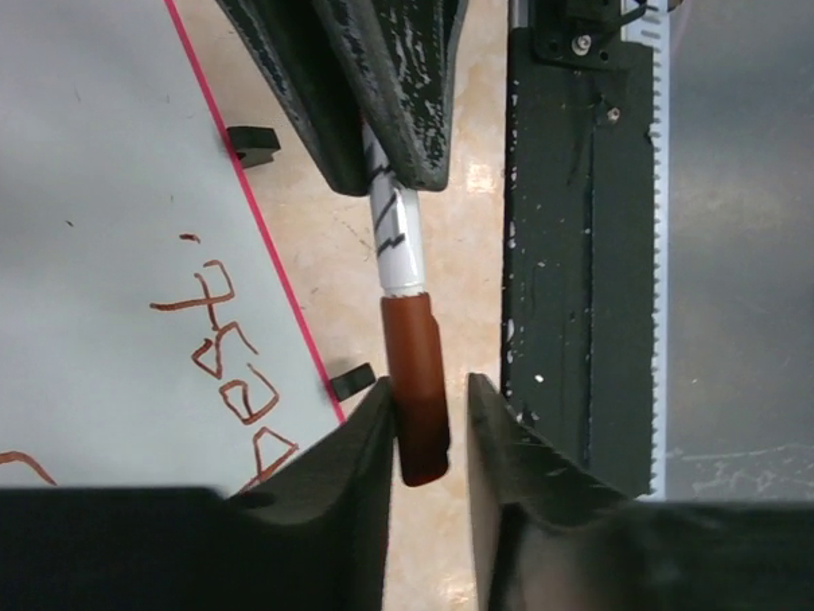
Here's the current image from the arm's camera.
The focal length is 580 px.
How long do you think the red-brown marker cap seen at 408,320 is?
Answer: 4 cm.
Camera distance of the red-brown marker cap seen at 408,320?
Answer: 12 cm.
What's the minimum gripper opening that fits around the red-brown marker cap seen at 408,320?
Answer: 1 cm.
